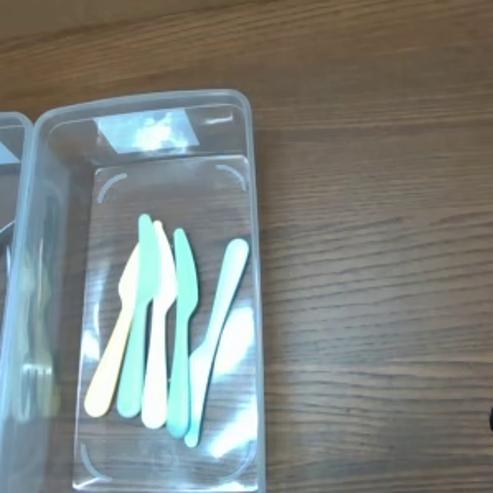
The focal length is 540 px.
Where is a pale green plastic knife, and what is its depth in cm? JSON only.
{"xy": [132, 371], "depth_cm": 45.4}
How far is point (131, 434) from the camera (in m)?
0.441
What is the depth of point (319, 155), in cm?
50.6
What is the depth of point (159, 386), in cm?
44.4
